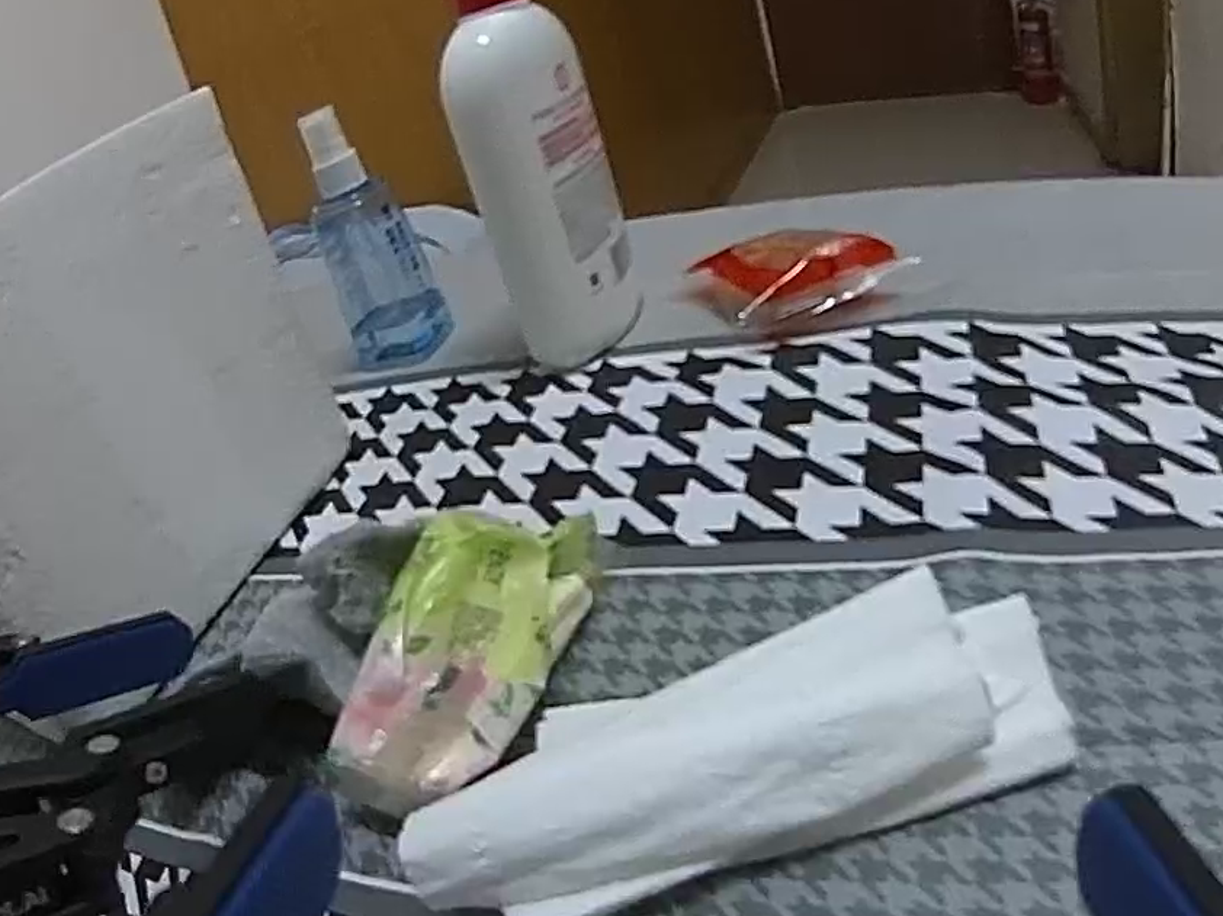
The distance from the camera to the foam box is 21.8 centimeters.
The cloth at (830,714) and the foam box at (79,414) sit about 23.0 centimeters from each other.
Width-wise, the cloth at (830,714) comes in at 3.6 centimeters.
